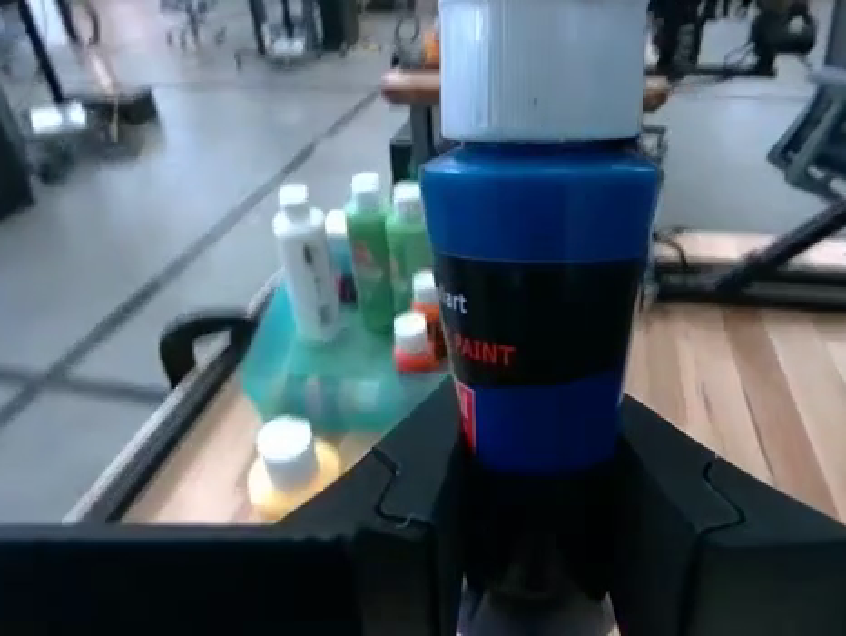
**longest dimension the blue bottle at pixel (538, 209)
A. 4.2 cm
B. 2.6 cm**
A. 4.2 cm

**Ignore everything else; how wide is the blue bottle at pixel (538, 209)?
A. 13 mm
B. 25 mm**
B. 25 mm

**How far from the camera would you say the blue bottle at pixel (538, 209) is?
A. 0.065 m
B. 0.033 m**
A. 0.065 m

